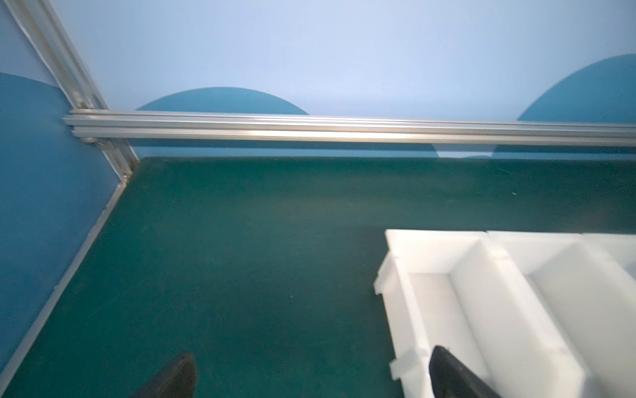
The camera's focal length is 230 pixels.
how about the spot at pixel (x=518, y=179), is it farther than 76 cm from the camera
(Y/N)
N
So how far away from us is the spot at pixel (x=287, y=214) in this picture? A rough figure will do.
Roughly 37 cm
Can you tell how far the spot at pixel (x=211, y=69) is from the camera? A rough figure will do.
Roughly 38 cm
Range to the spot at pixel (x=336, y=191)? A rough figure will do.
Roughly 41 cm
please estimate depth for the spot at pixel (x=157, y=183)
A rough figure will do.
Roughly 40 cm
Quick one: depth of the spot at pixel (x=397, y=231)? A rough figure will do.
Roughly 27 cm
